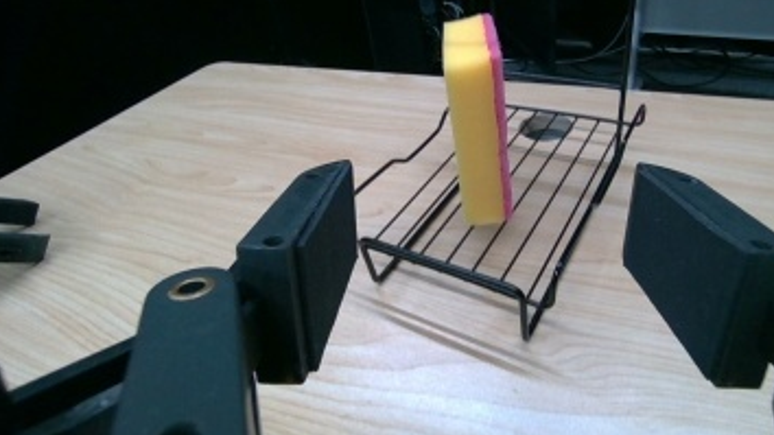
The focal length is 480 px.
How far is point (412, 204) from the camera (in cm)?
38.0
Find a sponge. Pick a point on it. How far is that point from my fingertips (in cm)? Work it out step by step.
Where the fingertips would meet: pixel (489, 215), depth ≈ 11.2 cm
Sponge: pixel (473, 71), depth ≈ 23.8 cm
Ahead = object depth - fingertip depth = 23.8 - 11.2 = 12.6 cm
Right of the fingertips ≈ 0.2 cm
Down from the fingertips ≈ -6.3 cm
Straight-line distance = √(ahead² + right² + down²) = √(12.6² + 0.2² + (-6.3)²) = 14.1 cm
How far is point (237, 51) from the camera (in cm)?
142.5
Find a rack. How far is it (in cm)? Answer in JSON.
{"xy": [567, 145], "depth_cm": 41.8}
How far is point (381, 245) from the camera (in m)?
0.282
